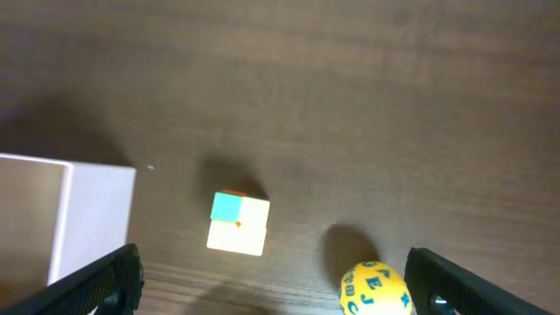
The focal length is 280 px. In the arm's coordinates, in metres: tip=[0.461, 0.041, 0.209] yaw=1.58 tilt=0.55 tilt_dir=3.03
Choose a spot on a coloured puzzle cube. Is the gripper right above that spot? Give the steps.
Coloured puzzle cube: pixel (240, 210)
Spot straight below the gripper: (264, 215)
Gap right in the image: about -0.022 m
Gap up in the image: about 0.004 m
Image right, in the arm's axes = (cos(yaw), sin(yaw)) = (cos(1.58), sin(1.58)) = (-0.009, 1.000)
Image up, in the arm's axes = (-sin(yaw), cos(yaw)) = (-1.000, -0.009)
Move = gap right * image right + gap up * image up = -0.022 * (-0.009, 1.000) + 0.004 * (-1.000, -0.009) = (-0.004, -0.022) m
Target = tip + move = (0.461, 0.041) + (-0.004, -0.022) = (0.457, 0.019) m
Length of the move = sqrt((-0.004)^2 + (-0.022)^2) = 0.022 m
Lined up (within 0.02 m)? 0.022 >= 0.02, so no
